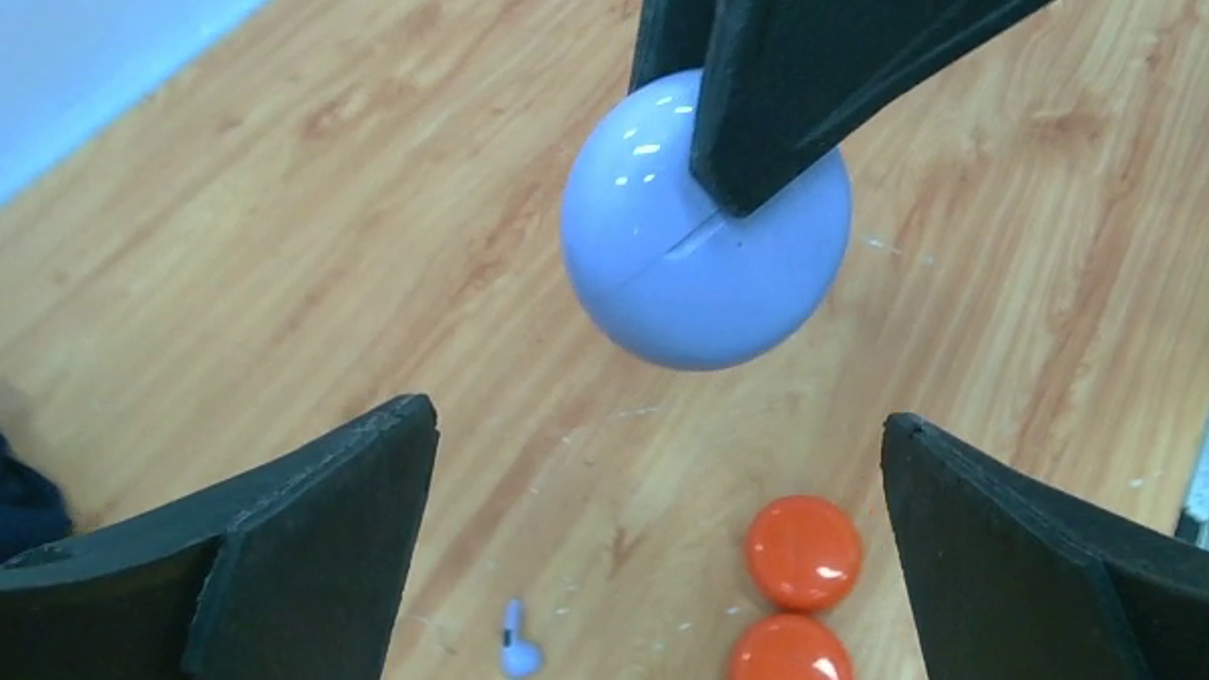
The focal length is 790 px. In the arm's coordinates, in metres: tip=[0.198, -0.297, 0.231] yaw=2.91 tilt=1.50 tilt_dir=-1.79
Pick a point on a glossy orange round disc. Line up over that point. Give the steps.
Glossy orange round disc: pixel (789, 664)
Spot straight below the gripper: (652, 422)
Gap right in the picture ≈ 0.030 m
Gap up in the picture ≈ 0.000 m
Picture right, in the arm's axes = (cos(yaw), sin(yaw)) = (cos(2.91), sin(2.91)) = (-0.973, 0.230)
Picture up, in the arm's axes = (-sin(yaw), cos(yaw)) = (-0.230, -0.973)
Move = gap right × picture right + gap up × picture up = 0.030 × (-0.973, 0.230) + 0.000 × (-0.230, -0.973) = (-0.029, 0.007) m
New position = tip + move = (0.198, -0.297) + (-0.029, 0.007) = (0.169, -0.290) m
Length of the move = √((-0.029)² + 0.007²) = 0.030 m
Lined up already (within 0.02 m)? 0.030 ≥ 0.02, so no
